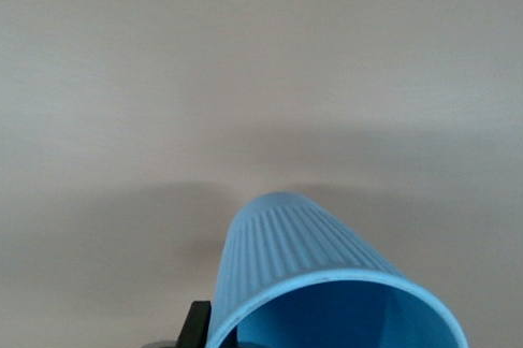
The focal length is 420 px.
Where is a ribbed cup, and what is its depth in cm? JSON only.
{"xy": [400, 328], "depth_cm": 17.4}
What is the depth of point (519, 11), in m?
0.270
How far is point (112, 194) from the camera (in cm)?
26.9
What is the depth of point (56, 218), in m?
0.269
